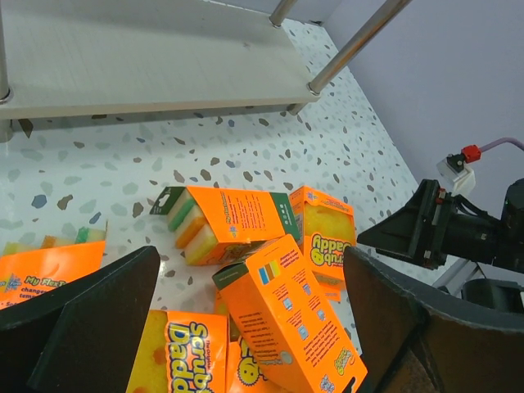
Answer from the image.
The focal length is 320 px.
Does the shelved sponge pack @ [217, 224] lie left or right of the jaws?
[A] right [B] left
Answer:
B
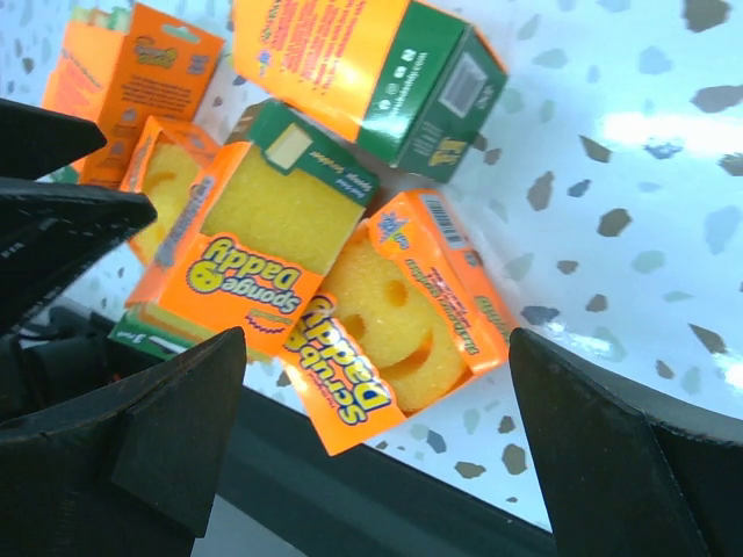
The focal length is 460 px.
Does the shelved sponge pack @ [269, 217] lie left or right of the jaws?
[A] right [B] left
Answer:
B
